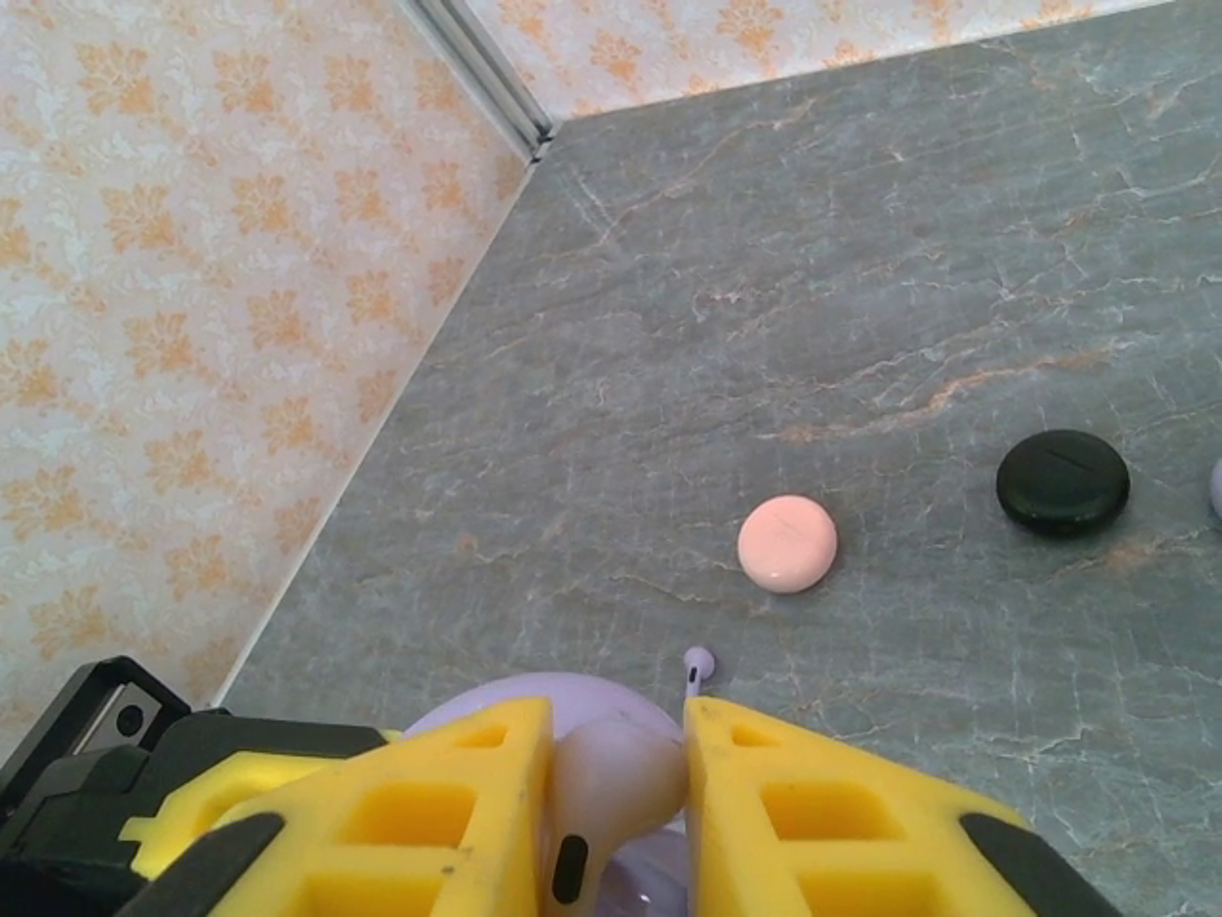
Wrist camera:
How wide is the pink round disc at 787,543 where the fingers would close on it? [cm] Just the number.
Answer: 4.9
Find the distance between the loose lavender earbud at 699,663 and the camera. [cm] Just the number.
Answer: 36.5
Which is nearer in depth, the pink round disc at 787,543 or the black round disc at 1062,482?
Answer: black round disc
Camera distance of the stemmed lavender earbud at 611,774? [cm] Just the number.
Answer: 8.3
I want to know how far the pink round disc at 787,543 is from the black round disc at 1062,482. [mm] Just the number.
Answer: 120
